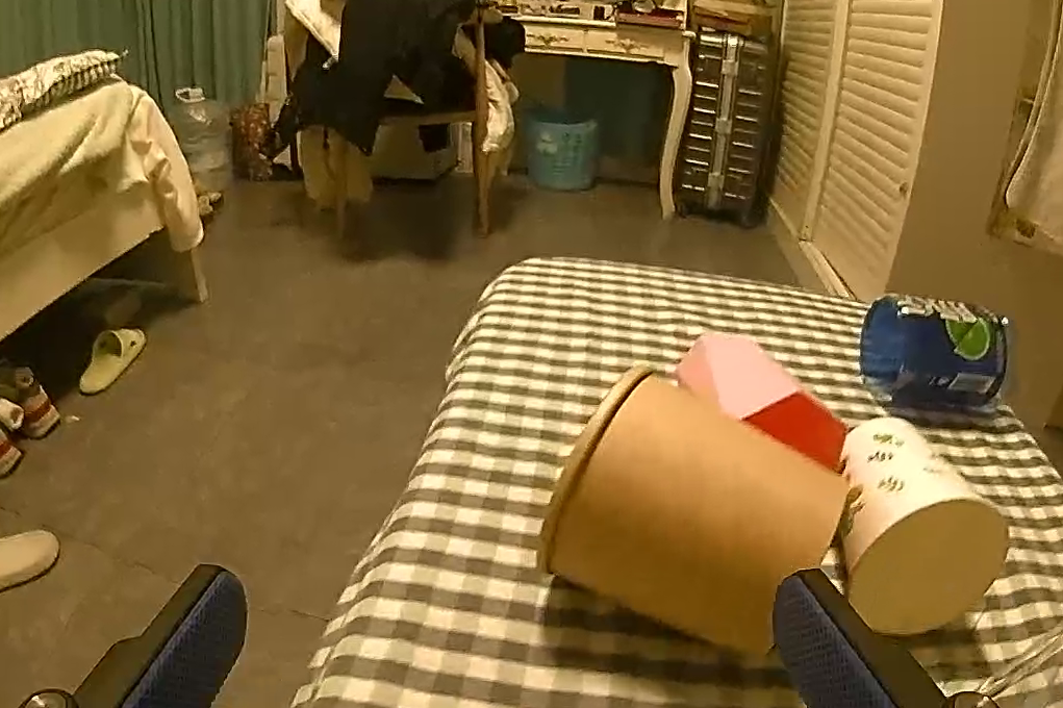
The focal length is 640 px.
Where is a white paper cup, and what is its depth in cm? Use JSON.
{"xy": [922, 539], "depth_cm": 19.5}
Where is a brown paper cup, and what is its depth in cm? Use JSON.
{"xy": [679, 511], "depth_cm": 19.1}
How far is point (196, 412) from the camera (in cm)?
117.2
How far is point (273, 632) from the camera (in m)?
0.78
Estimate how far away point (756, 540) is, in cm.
18.3
